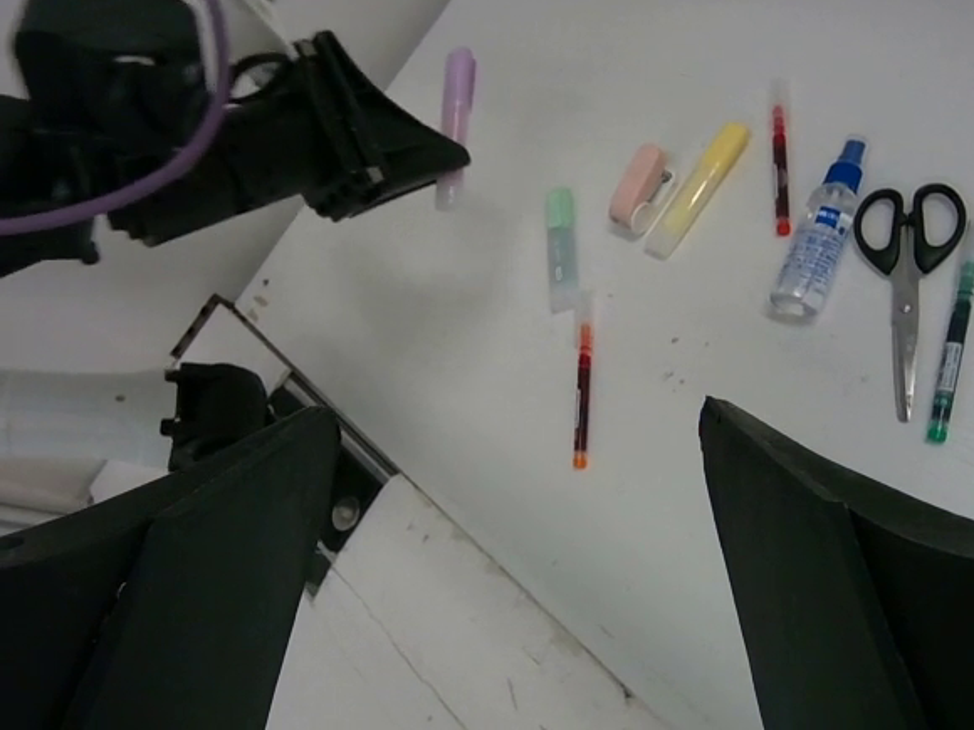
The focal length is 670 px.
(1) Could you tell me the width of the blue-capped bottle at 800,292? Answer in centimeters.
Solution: About 3.1 cm
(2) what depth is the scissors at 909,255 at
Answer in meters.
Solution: About 0.417 m
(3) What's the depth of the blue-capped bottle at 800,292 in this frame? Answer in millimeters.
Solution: About 420 mm
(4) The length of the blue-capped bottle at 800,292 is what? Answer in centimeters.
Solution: About 13.2 cm
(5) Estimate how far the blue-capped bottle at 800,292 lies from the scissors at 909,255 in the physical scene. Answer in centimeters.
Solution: About 7.3 cm
